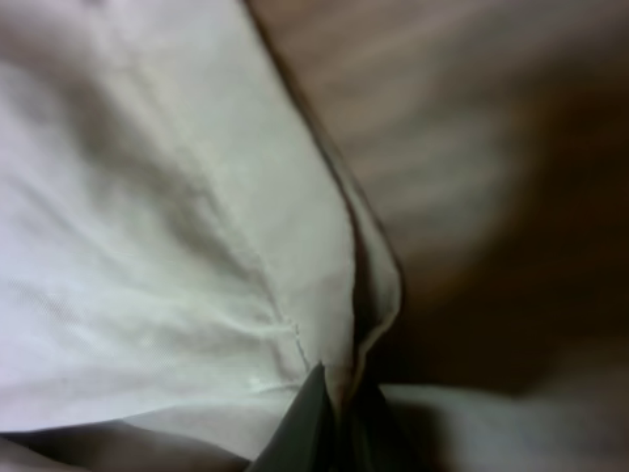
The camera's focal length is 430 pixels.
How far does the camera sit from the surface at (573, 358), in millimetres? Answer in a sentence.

The surface at (573, 358) lies at roughly 82 millimetres from the camera.

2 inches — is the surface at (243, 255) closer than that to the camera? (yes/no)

No

